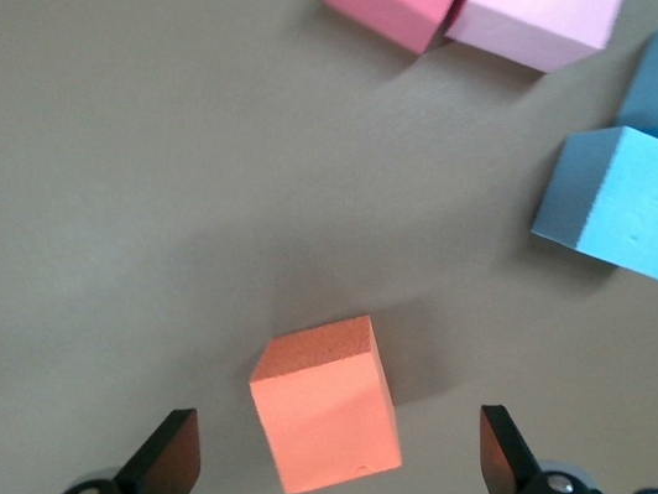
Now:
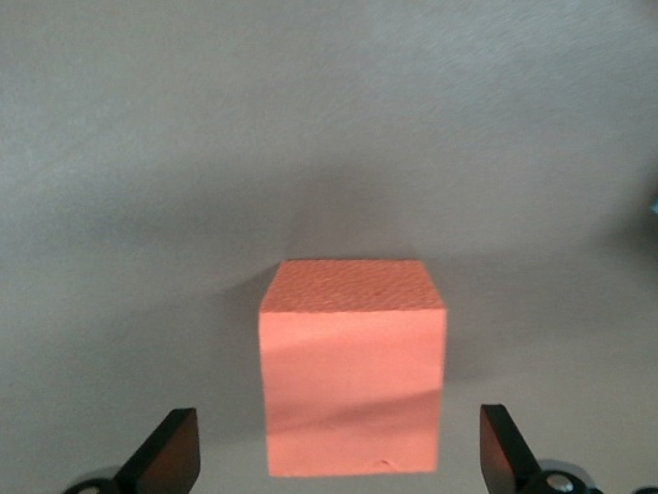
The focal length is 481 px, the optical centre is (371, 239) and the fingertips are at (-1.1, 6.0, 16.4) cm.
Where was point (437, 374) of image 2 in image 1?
[381, 398]
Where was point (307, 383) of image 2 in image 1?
[294, 423]
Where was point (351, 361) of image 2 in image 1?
[319, 401]
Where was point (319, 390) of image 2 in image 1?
[303, 426]
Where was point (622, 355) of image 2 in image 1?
[548, 347]
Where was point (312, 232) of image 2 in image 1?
[286, 314]
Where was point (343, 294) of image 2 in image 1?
[307, 356]
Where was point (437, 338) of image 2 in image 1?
[374, 373]
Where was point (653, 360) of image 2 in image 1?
[574, 345]
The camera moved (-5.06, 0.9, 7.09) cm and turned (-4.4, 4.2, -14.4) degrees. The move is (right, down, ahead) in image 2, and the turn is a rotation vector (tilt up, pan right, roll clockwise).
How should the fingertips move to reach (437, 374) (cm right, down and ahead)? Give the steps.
In image 1: (381, 398)
Lens distortion: small
With the camera's turn undone = (381, 398) rotated by (4.4, -4.2, 14.4) degrees = (312, 352)
Parallax in x = 312 − 437 = -125 px
Pixels from centre = 312 − 371 = -59 px
Depth = (focal length × move right − pixels from centre × move ahead) / parallax = (481 × (-5.06) − (-59) × 7.09) / (-125) = (-2433.86 − (-418.31)) / (-125) = -2015.55 / (-125) = 16.1 cm
Right of the camera = (x − centre x) × depth / focal length = (437 − 371) × 16.1 / 481 = 2.2 cm
Down from the camera = (y − centre y) × depth / focal length = (374 − 239) × 16.1 / 481 = 4.5 cm
From the fingertips = (right, down, depth) − fingertips = (2.2, 4.5, 16.1) − (-1.1, 6.0, 16.4) = (3.3, -1.5, -0.3) cm
Between the fingers? maybe
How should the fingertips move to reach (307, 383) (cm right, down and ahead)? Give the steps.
In image 1: (294, 423)
Lens distortion: small
With the camera's turn undone = (294, 423) rotated by (4.4, -4.2, 14.4) degrees = (221, 356)
Parallax in x = 221 − 307 = -86 px
Pixels from centre = 221 − 371 = -150 px
Depth = (focal length × move right − pixels from centre × move ahead) / parallax = (481 × (-5.06) − (-150) × 7.09) / (-86) = (-2433.86 − (-1063.5)) / (-86) = -1370.36 / (-86) = 15.9 cm
Right of the camera = (x − centre x) × depth / focal length = (307 − 371) × 15.9 / 481 = -2.1 cm
Down from the camera = (y − centre y) × depth / focal length = (383 − 239) × 15.9 / 481 = 4.8 cm
From the fingertips = (right, down, depth) − fingertips = (-2.1, 4.8, 15.9) − (-1.1, 6.0, 16.4) = (-1.0, -1.2, -0.5) cm
Between the fingers? maybe
